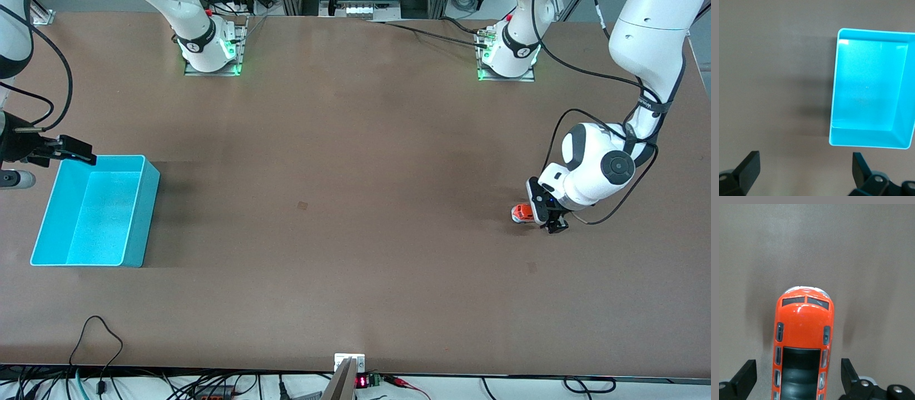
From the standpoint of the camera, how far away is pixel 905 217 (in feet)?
0.54

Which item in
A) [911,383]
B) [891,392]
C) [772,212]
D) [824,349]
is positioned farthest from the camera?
[911,383]

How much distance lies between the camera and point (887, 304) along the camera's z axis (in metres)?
0.17

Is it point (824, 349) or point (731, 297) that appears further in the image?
point (731, 297)

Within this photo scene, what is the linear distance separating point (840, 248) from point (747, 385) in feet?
0.50

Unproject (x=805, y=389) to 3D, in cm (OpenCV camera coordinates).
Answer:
(-0.9, 6.5, 11.6)

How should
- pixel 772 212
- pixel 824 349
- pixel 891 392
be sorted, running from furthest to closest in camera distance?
pixel 772 212
pixel 824 349
pixel 891 392

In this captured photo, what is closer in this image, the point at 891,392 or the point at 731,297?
the point at 891,392

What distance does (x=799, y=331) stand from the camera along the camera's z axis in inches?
4.41

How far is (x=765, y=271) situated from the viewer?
16.0cm

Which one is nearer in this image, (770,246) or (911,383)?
(770,246)

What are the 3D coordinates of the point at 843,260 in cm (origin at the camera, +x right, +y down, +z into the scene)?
(2.7, -4.3, 16.4)

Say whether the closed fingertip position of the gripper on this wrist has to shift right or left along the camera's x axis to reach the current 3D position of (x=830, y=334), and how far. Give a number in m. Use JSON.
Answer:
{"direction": "right", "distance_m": 0.029}

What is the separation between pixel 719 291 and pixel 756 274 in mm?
44

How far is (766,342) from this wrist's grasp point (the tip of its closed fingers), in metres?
0.04

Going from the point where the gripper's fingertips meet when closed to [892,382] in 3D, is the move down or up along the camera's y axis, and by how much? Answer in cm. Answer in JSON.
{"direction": "down", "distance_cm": 2.6}

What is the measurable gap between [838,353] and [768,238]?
142 mm

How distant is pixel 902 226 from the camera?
16.4cm

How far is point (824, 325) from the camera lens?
0.12 m

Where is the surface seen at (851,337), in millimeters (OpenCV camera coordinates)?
(37, 38, 172)

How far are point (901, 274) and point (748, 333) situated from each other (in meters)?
0.17

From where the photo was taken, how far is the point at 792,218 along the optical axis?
0.516 feet

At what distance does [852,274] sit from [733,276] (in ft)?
0.41

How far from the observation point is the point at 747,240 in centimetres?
15.6

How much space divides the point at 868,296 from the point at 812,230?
89 mm

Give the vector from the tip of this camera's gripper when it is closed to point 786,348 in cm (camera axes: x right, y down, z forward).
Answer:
(-0.4, -3.0, -5.0)

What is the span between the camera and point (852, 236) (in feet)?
0.53
